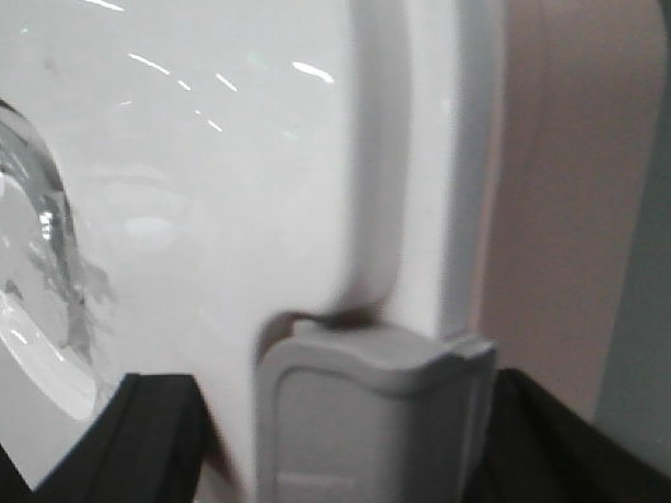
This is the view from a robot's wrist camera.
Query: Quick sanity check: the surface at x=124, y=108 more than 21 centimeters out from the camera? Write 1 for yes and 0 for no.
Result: 0
